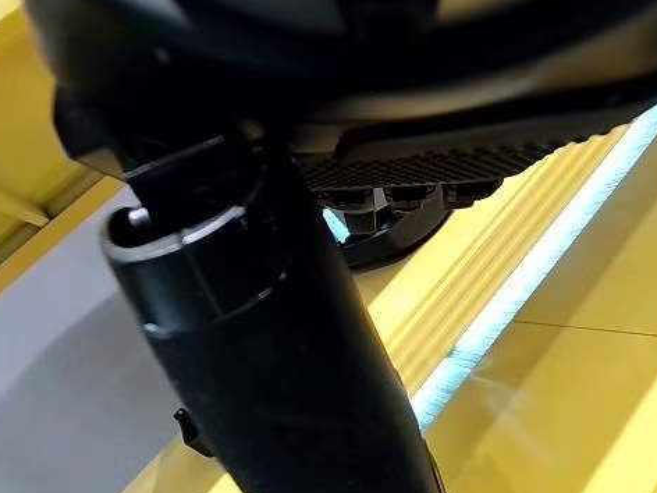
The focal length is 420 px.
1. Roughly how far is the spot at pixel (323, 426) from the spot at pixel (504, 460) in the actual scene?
0.590 m
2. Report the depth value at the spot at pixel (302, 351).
0.059 m
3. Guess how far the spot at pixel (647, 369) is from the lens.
0.479 m
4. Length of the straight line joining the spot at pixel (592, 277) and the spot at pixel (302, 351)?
0.774 m
